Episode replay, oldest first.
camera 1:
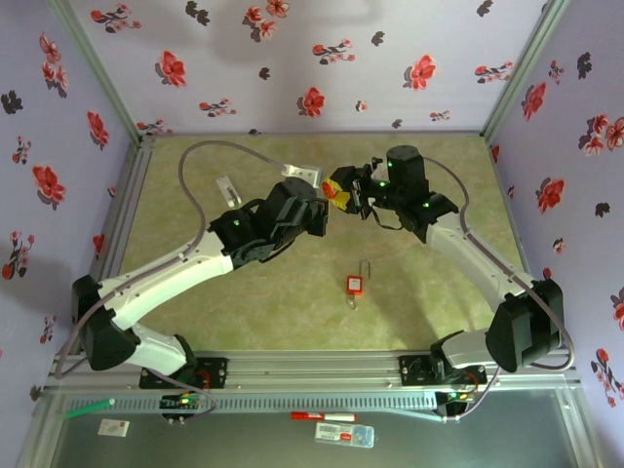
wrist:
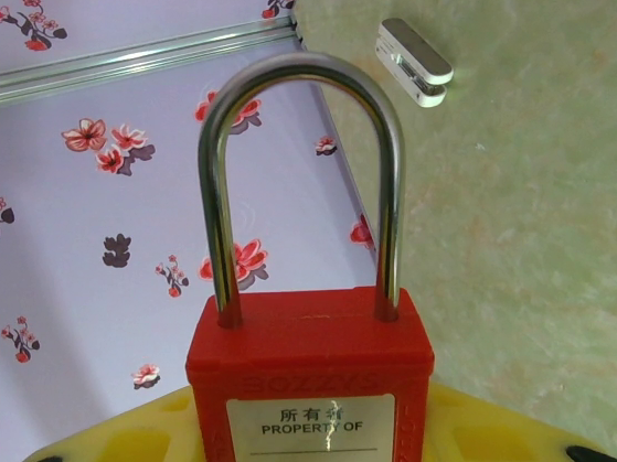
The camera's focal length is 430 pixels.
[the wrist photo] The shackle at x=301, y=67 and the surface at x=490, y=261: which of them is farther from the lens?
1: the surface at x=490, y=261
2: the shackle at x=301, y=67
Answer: 1: the surface at x=490, y=261
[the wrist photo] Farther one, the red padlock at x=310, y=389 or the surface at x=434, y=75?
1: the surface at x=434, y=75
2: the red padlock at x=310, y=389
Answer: 1: the surface at x=434, y=75
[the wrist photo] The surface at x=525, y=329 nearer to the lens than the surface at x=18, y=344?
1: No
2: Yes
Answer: 2: Yes
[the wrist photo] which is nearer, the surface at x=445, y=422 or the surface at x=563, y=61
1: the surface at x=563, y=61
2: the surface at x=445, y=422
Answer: 2: the surface at x=445, y=422
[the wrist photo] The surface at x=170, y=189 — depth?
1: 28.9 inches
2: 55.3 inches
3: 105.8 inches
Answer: 1: 28.9 inches
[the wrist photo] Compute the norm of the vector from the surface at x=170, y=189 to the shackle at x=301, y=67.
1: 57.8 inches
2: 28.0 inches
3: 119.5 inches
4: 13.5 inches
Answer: 2: 28.0 inches
